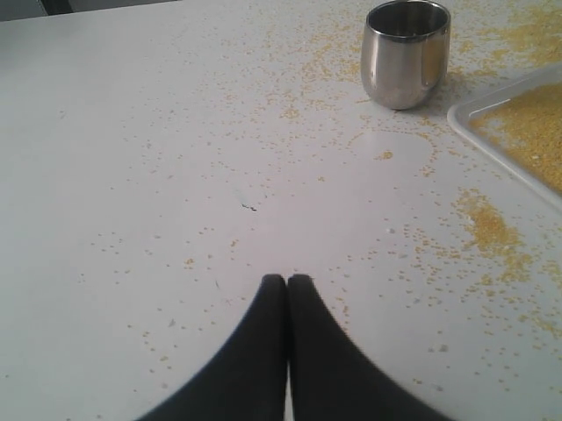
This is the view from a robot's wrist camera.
Depth to the surface at (463, 248), please.
[A] 28.0 cm
[B] 56.0 cm
-> A
Give me the range from the camera to the surface at (90, 86).
[A] 49.2 cm
[B] 16.7 cm
[C] 9.7 cm
[D] 28.7 cm
-> A
How far from the camera would you say the surface at (268, 341) is?
[A] 4.7 cm
[B] 8.2 cm
-> B
Depth to the surface at (284, 232), please.
[A] 47.1 cm
[B] 30.7 cm
-> B
